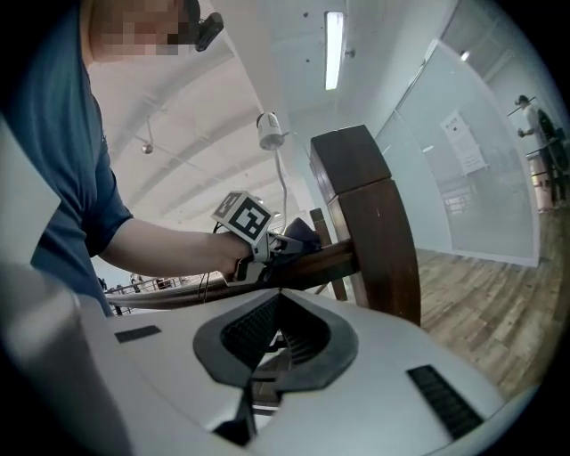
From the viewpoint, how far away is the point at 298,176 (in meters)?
2.756

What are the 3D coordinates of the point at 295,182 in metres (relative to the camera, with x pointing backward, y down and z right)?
(-3.007, -1.003, 0.236)

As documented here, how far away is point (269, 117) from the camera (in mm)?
325

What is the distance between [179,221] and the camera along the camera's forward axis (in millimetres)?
5180

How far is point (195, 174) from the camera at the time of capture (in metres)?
3.514

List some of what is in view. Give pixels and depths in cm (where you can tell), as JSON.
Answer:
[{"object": "glass partition", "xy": [472, 170]}, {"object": "handrail", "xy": [312, 266], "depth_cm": 29.5}, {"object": "cloth", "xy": [302, 234], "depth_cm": 31.9}]

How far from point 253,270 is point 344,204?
0.752ft

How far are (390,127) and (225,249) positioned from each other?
2979mm

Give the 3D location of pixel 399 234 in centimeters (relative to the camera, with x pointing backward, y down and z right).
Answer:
(-24.0, 2.0, 24.8)

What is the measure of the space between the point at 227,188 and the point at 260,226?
208.86 inches

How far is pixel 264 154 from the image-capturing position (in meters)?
3.943

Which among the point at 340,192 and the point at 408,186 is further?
the point at 408,186

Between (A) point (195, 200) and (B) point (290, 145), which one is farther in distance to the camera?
(A) point (195, 200)

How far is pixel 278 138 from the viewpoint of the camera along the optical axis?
34.1 centimetres

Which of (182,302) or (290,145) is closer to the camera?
(182,302)

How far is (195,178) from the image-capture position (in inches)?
145.48

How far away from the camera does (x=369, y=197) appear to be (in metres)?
0.249

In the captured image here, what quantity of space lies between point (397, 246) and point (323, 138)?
0.287 meters
